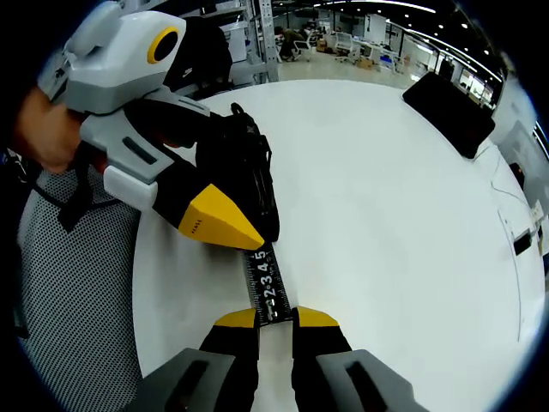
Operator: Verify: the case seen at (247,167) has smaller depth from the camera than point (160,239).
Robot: Yes.
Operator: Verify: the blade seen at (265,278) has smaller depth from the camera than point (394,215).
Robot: Yes.
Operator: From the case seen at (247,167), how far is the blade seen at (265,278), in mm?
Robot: ~77 millimetres
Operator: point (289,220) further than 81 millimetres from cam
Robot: Yes.
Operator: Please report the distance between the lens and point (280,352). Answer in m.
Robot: Estimated at 0.113 metres.
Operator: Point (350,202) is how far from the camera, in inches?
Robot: Estimated at 6.7 inches.
